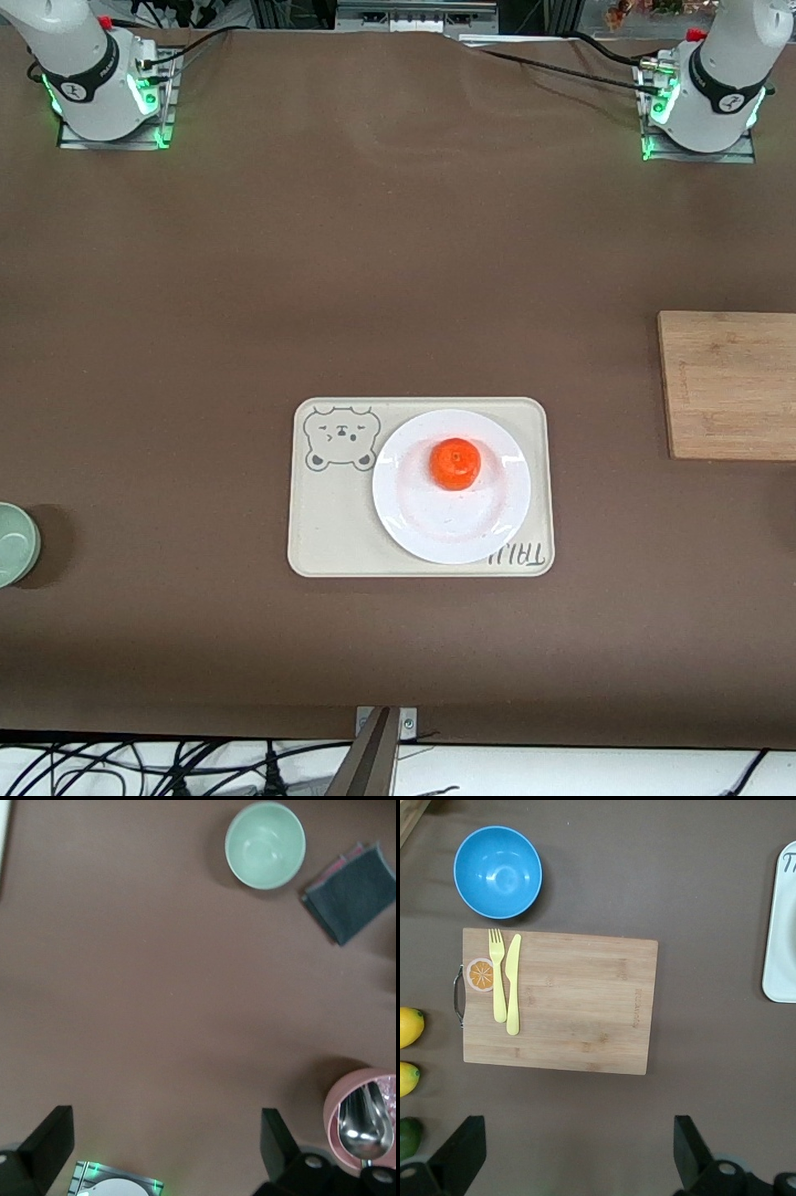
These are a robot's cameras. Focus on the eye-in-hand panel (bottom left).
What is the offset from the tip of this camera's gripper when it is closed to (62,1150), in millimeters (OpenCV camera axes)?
(-45, 7, -26)

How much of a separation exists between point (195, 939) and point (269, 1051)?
25.6cm

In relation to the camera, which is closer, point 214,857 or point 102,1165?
point 214,857

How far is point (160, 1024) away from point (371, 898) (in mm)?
427

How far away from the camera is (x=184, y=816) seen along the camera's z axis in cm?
51.4

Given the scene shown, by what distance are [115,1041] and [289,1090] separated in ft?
1.17

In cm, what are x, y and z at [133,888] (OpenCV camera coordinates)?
(-11.0, -18.5, 53.8)

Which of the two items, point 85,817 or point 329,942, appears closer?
point 85,817

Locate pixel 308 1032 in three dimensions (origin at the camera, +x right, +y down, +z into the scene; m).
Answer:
(0.211, 0.067, 0.612)

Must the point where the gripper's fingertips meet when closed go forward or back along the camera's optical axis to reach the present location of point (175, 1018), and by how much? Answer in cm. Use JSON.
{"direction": "forward", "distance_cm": 43.3}

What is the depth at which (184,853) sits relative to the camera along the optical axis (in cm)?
52.8

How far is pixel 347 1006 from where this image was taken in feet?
1.97

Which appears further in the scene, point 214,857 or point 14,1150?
point 214,857

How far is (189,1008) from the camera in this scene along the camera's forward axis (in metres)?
0.59

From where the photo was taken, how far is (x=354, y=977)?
588mm

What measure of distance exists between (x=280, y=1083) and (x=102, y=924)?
0.45 meters

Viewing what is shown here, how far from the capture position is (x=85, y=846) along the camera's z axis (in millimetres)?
520

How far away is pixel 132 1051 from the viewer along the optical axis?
2.003ft

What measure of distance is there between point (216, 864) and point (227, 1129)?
51.1 cm

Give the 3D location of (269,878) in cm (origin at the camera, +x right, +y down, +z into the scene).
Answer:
(11.5, -19.4, 51.8)

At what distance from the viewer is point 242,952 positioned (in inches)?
22.47

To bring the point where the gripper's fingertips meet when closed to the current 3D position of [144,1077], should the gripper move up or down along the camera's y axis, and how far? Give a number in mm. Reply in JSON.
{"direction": "down", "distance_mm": 96}

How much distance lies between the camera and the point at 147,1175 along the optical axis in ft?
2.23

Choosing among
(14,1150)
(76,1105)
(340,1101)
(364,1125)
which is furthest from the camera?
(76,1105)

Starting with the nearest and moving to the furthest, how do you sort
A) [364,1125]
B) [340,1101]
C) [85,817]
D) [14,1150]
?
1. [14,1150]
2. [85,817]
3. [340,1101]
4. [364,1125]

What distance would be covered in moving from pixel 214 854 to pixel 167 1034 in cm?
32.7

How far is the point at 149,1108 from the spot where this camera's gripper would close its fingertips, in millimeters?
511
